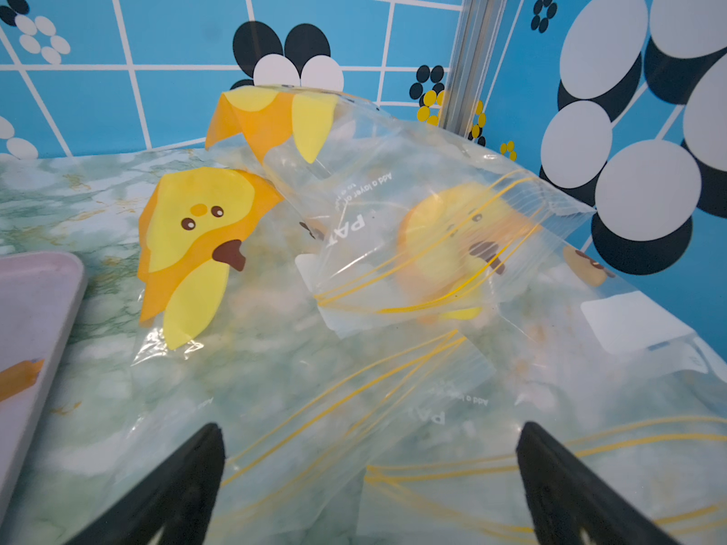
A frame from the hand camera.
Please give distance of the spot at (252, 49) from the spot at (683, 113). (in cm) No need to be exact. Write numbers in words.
forty-one centimetres
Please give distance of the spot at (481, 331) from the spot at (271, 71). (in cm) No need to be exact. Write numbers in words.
thirty-seven centimetres
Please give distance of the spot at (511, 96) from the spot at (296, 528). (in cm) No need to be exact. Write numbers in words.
forty-seven centimetres
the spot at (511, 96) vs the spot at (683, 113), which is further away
the spot at (511, 96)
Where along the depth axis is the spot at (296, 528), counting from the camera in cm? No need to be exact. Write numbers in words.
fourteen centimetres
